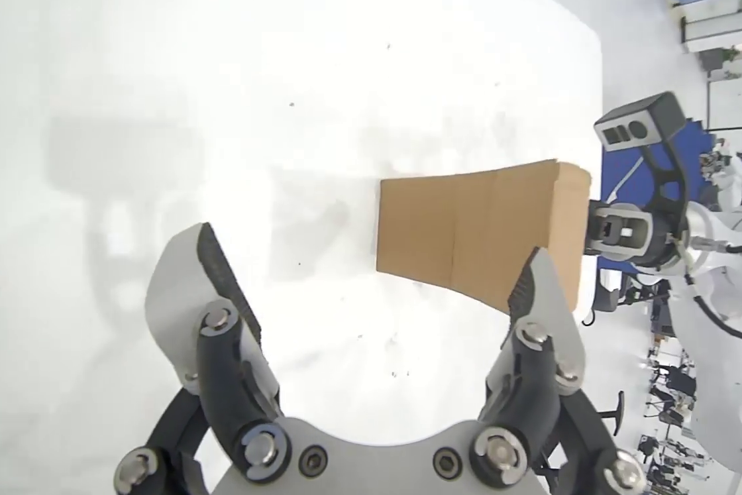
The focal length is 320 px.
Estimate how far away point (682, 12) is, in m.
4.382
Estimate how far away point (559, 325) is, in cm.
9.1
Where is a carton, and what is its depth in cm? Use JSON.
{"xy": [475, 227], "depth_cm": 20.6}
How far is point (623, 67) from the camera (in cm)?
299.1
